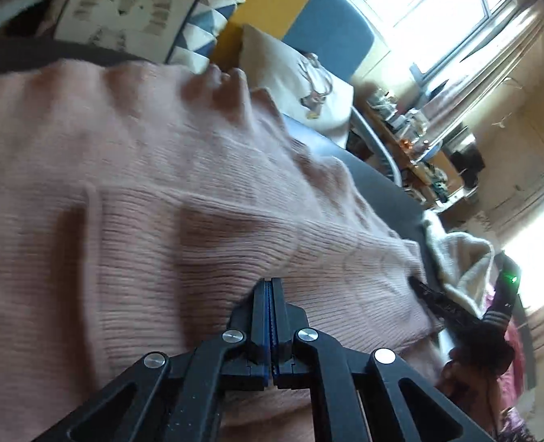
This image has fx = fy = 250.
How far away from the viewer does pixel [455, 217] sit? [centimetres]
About 230.5 centimetres from the camera.

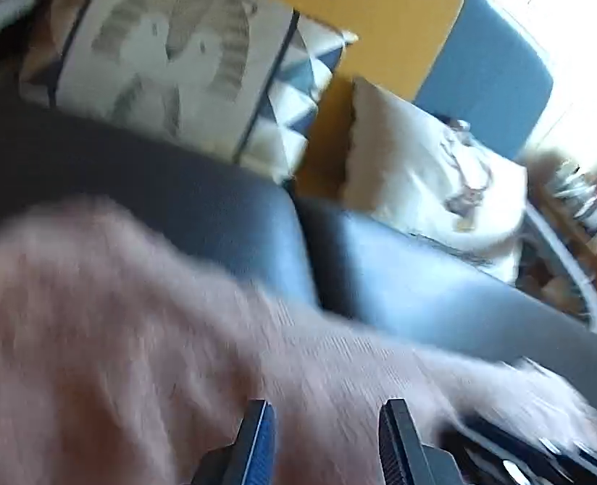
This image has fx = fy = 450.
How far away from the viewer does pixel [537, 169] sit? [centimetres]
About 137.7 centimetres from the camera.

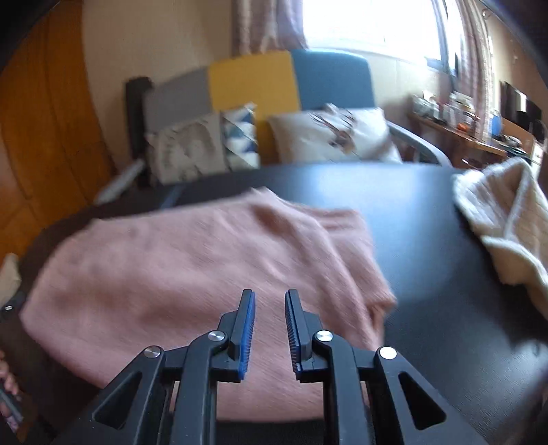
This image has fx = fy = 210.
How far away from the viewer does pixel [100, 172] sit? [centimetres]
About 100.6 centimetres from the camera.

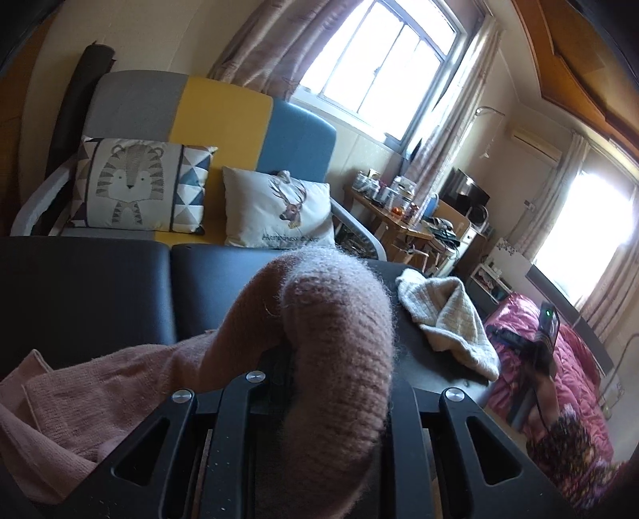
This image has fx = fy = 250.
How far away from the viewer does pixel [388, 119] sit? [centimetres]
About 148.0 centimetres from the camera.

